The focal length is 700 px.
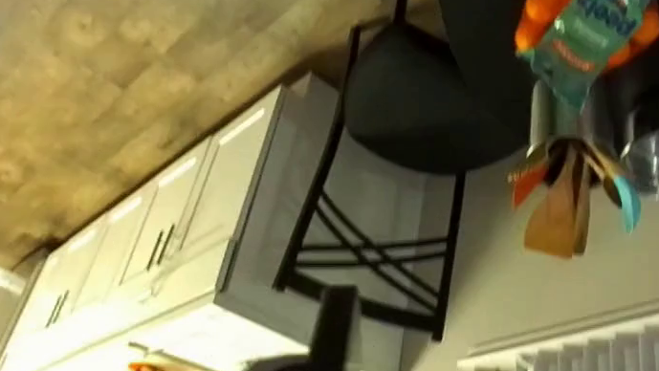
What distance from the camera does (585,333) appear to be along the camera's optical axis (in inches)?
63.25

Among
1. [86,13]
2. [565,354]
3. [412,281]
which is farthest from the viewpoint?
[86,13]

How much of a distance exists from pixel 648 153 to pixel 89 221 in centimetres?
321.1

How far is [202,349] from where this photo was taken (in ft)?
7.810

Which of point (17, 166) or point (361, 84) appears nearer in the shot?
point (361, 84)

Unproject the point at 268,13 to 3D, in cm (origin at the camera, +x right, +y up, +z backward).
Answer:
(-19.4, 56.9, -245.7)

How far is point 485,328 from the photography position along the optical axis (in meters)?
1.977

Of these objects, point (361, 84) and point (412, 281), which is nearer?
point (361, 84)

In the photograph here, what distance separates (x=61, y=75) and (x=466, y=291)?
5.966ft

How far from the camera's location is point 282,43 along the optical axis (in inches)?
100.62

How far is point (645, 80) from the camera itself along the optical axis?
115.2 centimetres

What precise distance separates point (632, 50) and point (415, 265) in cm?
133.8

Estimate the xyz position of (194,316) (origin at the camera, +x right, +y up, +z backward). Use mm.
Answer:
(-406, -404, -2187)

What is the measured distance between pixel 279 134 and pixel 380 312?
2.379 feet

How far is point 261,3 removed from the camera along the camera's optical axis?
2.425 metres

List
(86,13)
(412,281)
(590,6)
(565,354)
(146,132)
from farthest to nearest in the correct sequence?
(146,132)
(86,13)
(412,281)
(565,354)
(590,6)

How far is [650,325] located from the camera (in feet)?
4.842

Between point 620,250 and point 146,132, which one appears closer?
point 620,250

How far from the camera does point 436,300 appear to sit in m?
2.234

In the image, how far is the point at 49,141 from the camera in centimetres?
332.2

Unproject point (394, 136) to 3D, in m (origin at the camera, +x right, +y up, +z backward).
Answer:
(0.190, 0.141, -2.030)

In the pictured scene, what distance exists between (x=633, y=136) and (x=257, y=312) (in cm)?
131.5

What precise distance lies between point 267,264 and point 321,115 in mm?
656
